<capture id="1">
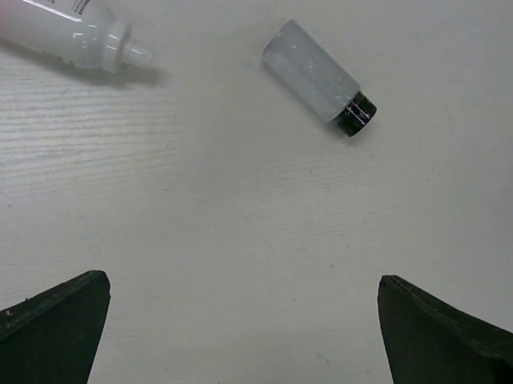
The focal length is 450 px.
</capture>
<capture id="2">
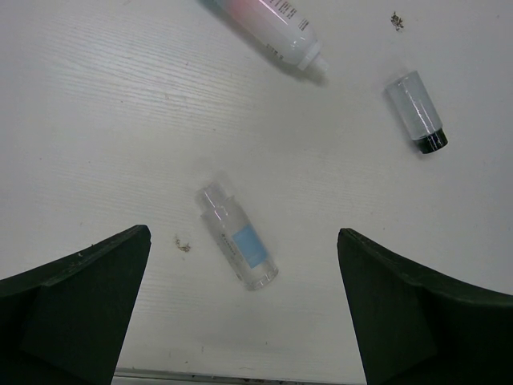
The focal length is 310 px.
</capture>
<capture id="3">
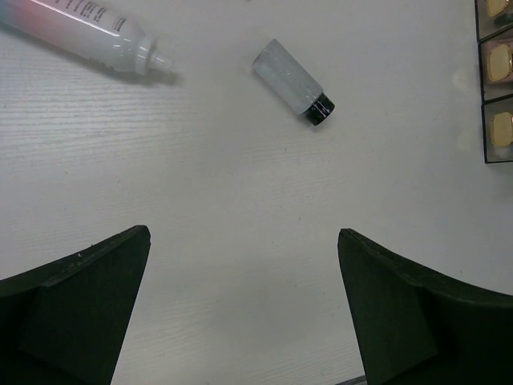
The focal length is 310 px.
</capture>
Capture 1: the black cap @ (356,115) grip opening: 2 centimeters
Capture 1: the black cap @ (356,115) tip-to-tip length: 3 centimeters
